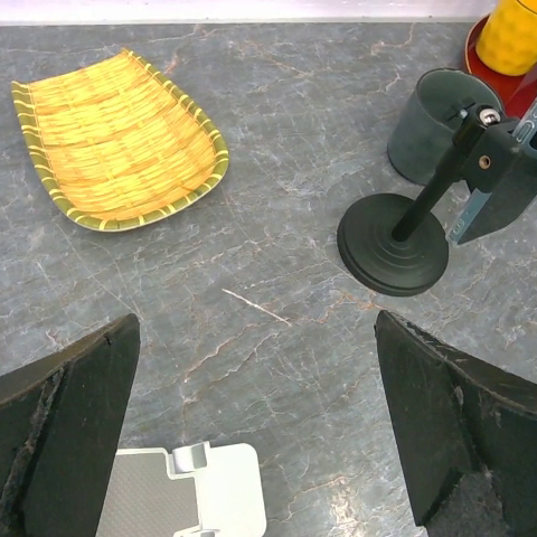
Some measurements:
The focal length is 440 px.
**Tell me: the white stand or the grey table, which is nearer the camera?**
The white stand.

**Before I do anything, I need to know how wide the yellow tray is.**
168 millimeters.

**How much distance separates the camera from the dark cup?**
412 millimeters.

